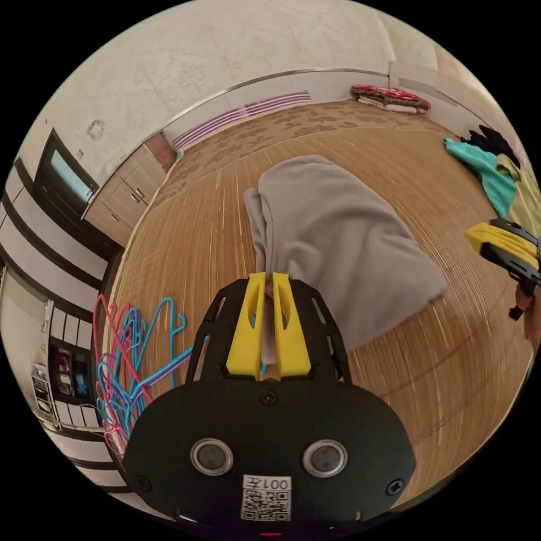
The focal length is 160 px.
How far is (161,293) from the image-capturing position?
0.952ft

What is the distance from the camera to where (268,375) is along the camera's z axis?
0.169 metres

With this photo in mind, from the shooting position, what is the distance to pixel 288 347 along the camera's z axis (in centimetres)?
7.0

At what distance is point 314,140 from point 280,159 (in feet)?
0.587

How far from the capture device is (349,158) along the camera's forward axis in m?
0.323

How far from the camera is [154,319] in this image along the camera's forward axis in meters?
0.248

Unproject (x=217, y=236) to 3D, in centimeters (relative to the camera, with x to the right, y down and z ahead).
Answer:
(-11.6, -7.7, 31.0)

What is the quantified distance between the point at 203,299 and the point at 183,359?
10.3 cm

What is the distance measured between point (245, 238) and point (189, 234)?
0.564ft

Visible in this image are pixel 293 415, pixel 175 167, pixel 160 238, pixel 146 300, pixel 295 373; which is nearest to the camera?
pixel 293 415

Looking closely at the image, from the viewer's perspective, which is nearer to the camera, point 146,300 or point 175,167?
point 146,300

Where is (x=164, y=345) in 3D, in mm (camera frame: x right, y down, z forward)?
(-197, 128, 229)

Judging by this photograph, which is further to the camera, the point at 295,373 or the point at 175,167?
the point at 175,167

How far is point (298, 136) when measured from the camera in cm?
47.8

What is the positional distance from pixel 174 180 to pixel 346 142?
2.737 ft

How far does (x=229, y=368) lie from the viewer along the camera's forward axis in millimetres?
61

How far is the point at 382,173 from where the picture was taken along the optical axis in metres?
0.270

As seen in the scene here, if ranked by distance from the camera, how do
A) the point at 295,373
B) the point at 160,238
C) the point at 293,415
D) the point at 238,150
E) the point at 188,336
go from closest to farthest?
the point at 293,415
the point at 295,373
the point at 188,336
the point at 160,238
the point at 238,150

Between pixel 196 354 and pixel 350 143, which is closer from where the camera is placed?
pixel 196 354

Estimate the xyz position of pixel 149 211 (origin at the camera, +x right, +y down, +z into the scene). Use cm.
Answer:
(-59.0, -29.9, 58.4)

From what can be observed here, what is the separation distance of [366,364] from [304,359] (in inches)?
5.26

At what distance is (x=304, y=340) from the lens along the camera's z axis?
0.073 meters

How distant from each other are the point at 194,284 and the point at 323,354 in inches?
10.41
